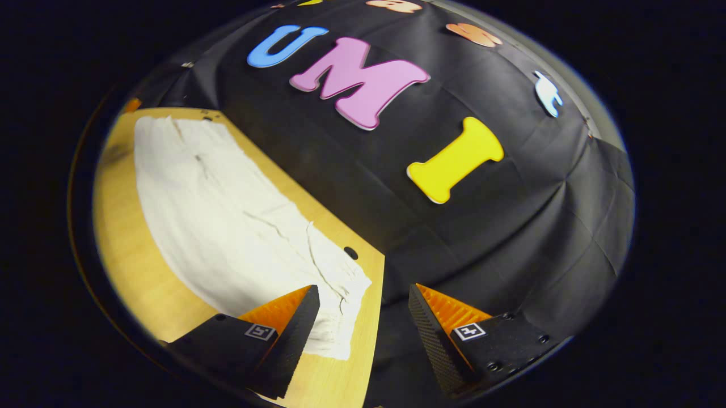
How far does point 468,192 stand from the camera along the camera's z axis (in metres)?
0.53

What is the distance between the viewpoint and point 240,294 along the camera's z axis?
192mm

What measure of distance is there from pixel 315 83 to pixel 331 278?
0.64 metres

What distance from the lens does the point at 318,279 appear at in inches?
13.12

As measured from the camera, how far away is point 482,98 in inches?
15.10

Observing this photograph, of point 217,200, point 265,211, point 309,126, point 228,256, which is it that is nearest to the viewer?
point 228,256

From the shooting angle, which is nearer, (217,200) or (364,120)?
(217,200)

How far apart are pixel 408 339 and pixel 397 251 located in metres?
0.44

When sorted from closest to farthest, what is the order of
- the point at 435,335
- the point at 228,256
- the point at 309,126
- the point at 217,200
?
the point at 435,335 < the point at 228,256 < the point at 217,200 < the point at 309,126

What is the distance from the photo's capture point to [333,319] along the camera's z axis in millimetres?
263

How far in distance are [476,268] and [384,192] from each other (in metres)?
0.49

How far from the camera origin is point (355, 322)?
0.30 m

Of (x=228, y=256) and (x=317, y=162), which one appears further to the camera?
(x=317, y=162)

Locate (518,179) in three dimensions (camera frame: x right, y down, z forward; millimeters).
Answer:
(556, -119, 469)

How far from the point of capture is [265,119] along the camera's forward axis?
51.6cm

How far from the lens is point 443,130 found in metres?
0.46

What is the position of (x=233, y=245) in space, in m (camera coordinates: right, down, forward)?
(-0.227, 0.073, 0.251)

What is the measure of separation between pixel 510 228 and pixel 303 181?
81.9 cm

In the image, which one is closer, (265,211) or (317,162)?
(265,211)

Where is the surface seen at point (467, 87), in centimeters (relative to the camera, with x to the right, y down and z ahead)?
(32.7, -43.5, 37.8)

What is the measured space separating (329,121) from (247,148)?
327mm

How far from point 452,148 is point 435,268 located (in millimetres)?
525

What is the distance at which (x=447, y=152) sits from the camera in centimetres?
48.2
